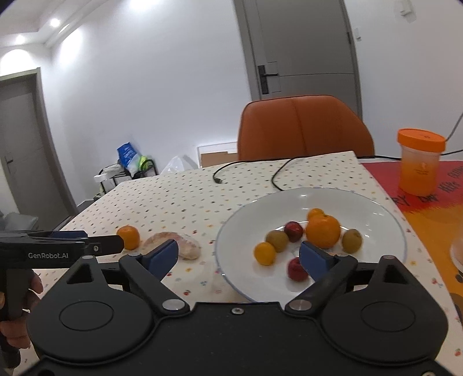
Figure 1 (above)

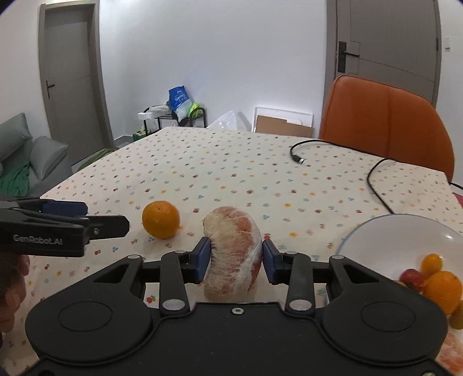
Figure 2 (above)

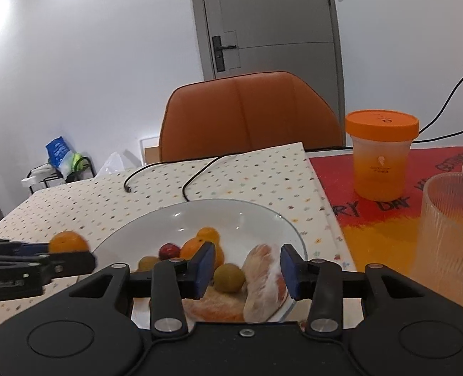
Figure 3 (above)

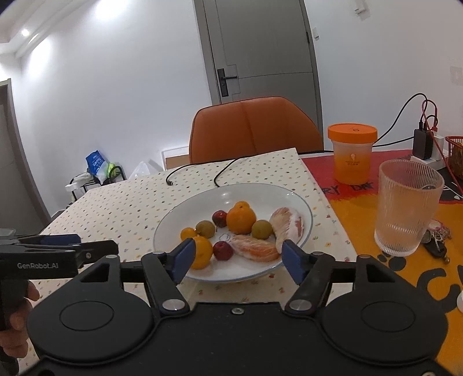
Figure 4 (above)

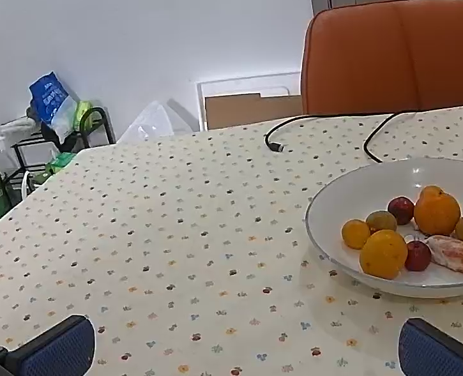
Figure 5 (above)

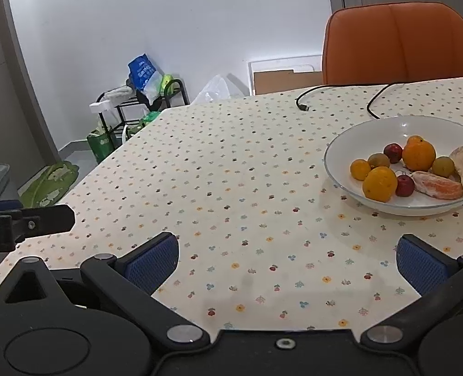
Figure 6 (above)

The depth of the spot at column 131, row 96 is 7.2 feet.
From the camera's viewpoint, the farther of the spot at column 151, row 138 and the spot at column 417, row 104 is the spot at column 151, row 138.
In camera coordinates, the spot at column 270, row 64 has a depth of 6.1 feet.
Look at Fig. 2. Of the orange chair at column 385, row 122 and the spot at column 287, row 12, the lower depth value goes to the orange chair at column 385, row 122.
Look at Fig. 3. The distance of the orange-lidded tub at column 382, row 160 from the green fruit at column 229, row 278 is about 0.8 feet.
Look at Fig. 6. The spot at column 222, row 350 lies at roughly 0.2 feet from the camera.
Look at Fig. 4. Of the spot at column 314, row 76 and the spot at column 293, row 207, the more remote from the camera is the spot at column 314, row 76.
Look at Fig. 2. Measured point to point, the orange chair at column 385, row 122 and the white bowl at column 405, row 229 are 1.5 feet apart.
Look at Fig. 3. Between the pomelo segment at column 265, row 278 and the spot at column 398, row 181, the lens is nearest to the pomelo segment at column 265, row 278.
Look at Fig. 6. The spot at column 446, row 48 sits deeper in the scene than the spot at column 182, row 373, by 2.1 feet.
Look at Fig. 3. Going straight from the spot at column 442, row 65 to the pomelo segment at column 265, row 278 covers 2.8 feet.
